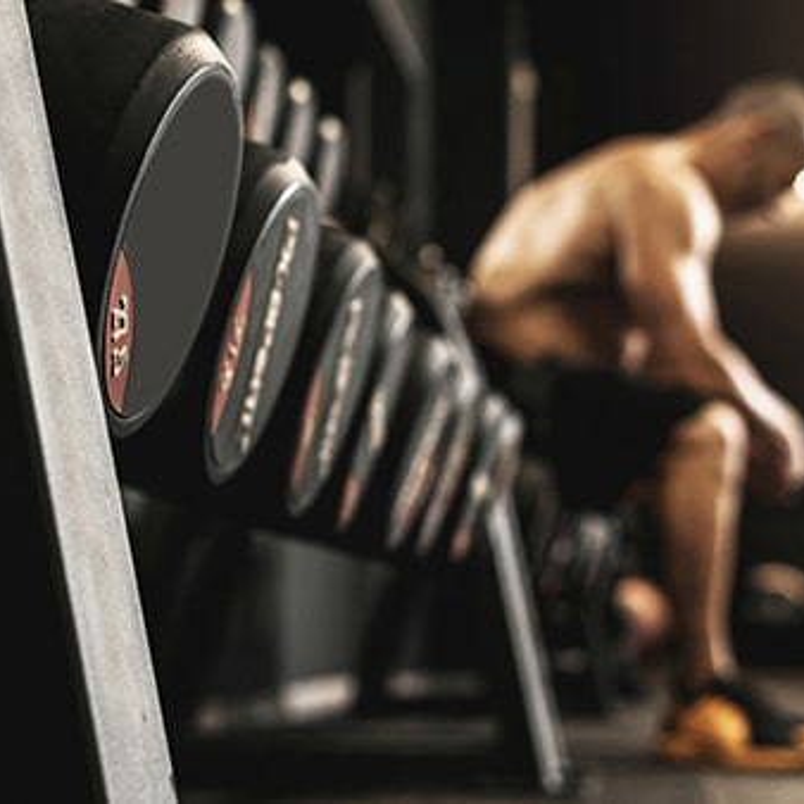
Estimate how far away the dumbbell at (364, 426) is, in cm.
155.4
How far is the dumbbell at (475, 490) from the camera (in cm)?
218.2
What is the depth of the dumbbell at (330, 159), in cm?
197.9
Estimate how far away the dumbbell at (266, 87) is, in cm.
169.7
